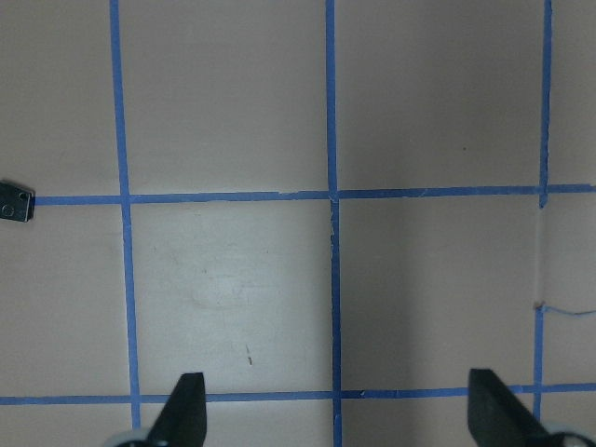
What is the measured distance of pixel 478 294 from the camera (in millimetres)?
516

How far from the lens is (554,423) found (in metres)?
0.53

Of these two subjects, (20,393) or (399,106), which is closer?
(399,106)

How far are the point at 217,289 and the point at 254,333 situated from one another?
0.228 ft

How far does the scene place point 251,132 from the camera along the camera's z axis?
1.611 feet

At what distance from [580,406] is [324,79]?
501 millimetres

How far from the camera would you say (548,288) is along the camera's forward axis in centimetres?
51.6

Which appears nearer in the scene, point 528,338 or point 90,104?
point 90,104

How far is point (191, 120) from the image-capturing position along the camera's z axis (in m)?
0.49

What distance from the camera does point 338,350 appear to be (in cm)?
52.2

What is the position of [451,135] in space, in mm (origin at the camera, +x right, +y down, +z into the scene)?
(165, -99, 494)

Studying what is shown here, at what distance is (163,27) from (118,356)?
38.2cm

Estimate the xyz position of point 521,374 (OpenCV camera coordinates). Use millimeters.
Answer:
(263, 185, 527)

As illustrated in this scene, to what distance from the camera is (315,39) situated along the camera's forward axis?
48.0 cm

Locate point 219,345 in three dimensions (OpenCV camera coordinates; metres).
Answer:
(-0.103, 0.146, 0.520)

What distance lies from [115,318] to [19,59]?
310 millimetres

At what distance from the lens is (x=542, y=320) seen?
520 mm

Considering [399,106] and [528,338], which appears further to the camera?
[528,338]

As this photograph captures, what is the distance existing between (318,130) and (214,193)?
137 mm

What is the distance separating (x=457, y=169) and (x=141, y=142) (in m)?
0.36

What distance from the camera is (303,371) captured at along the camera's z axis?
524 millimetres
